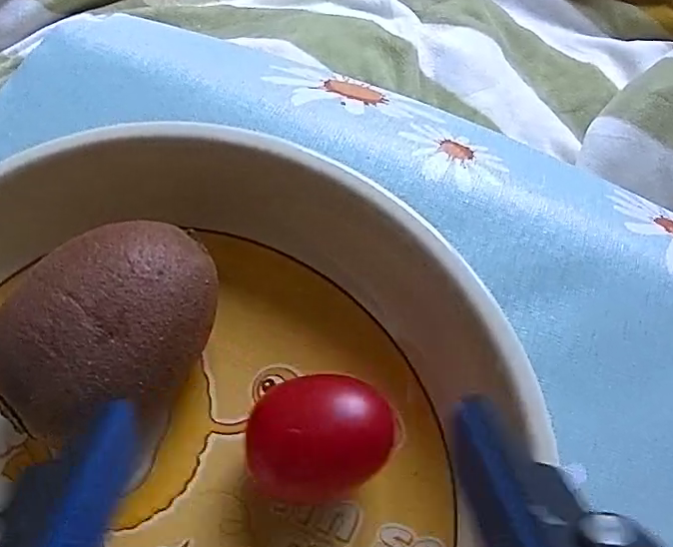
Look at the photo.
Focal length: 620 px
Q1. Depth reading at the surface at <422, 491> (cm)? Return JSON.
A1. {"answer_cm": 14.7}

Q2. Estimate how far from the lens the surface at <340, 358> is. Report lengths in cm. Return JSON.
A2. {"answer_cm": 16.0}

Q3. Tell me how far into the scene the surface at <537, 274> sits, measured from the camera. Report lengths in cm. Return JSON.
A3. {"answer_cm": 17.6}

Q4. Tell me how much more distant the surface at <267, 67> is than the surface at <246, 508>. Report lengths in cm. Return JSON.
A4. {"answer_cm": 7.7}

